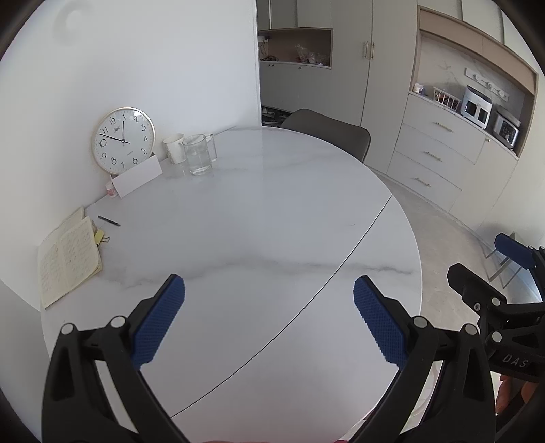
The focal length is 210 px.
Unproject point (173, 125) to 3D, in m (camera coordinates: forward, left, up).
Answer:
(0.738, 0.393, 0.400)

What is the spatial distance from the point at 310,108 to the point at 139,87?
6.507ft

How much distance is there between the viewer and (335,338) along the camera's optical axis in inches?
13.14

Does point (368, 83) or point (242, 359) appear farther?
point (368, 83)

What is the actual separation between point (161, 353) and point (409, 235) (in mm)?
663

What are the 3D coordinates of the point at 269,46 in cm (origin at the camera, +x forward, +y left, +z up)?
(206.7, -1.3, 233.2)

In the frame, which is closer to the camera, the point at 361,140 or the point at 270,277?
the point at 270,277

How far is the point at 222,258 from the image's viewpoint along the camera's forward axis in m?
0.462

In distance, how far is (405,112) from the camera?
1376 mm

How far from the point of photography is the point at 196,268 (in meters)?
0.444

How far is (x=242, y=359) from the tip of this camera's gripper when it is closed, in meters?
0.282

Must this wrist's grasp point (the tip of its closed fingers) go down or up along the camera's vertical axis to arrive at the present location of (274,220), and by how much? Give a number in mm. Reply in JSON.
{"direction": "up", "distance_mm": 38}

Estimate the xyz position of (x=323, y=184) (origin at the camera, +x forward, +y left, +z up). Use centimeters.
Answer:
(63.4, -17.2, 11.6)

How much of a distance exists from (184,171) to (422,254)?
1.658 m

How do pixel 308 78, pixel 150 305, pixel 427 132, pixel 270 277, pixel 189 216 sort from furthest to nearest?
pixel 308 78 > pixel 427 132 > pixel 189 216 > pixel 270 277 > pixel 150 305

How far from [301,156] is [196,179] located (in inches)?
15.32

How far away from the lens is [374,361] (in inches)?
11.46

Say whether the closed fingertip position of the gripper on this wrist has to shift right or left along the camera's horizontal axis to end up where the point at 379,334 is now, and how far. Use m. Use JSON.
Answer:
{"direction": "right", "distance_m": 0.053}

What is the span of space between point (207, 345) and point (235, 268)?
0.176 m

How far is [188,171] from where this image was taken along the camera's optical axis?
712 mm

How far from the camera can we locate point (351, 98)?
1677 mm

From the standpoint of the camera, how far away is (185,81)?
0.661 metres

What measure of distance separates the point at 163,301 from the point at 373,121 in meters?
2.144

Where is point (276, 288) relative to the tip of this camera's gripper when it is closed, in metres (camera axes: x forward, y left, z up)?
(0.282, -0.015, -0.100)

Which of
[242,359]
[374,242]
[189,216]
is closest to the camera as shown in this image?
[242,359]

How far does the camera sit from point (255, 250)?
478 mm

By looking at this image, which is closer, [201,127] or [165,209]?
[165,209]
